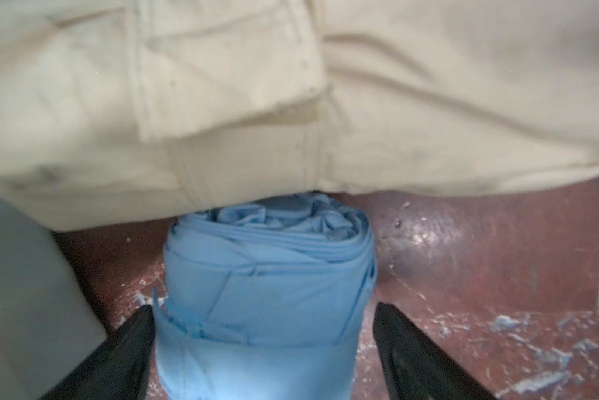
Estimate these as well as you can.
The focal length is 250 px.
Please report the distance between the fingertips and the blue umbrella at (x=270, y=265).
[A] 10.4 inches [B] 2.9 inches [C] 1.5 inches [D] 5.5 inches
[C]
